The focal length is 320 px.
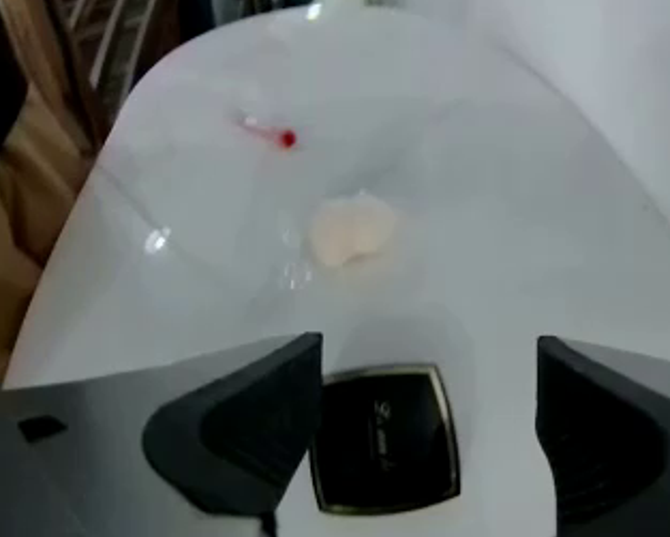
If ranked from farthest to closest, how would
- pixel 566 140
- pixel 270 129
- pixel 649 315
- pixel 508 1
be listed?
1. pixel 508 1
2. pixel 270 129
3. pixel 566 140
4. pixel 649 315

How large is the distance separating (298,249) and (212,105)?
25.0cm

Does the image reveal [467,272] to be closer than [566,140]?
Yes

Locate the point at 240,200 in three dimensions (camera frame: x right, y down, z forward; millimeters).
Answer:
(-82, -56, 283)

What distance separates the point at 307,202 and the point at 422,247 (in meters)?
0.103

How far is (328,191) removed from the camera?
0.895ft

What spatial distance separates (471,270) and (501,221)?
5.3 cm

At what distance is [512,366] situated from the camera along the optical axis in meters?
0.180

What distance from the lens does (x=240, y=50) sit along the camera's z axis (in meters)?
0.457

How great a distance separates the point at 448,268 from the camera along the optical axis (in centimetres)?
21.8

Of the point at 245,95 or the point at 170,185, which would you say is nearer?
the point at 170,185

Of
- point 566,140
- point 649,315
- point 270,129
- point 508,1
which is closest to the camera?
point 649,315

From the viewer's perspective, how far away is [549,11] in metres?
0.280

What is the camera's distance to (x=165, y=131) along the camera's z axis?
0.356m

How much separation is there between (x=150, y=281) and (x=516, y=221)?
287 millimetres

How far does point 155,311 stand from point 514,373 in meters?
0.243

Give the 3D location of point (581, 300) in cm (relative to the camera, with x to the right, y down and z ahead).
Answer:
(16.4, 3.1, 18.5)

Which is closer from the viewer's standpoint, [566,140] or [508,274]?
[508,274]

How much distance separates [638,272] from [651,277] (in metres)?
0.011

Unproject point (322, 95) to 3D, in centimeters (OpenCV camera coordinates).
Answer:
(-2.4, -20.2, 35.6)

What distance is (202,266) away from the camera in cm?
25.4

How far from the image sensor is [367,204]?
10.15 inches

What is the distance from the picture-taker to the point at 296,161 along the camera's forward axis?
29.9cm
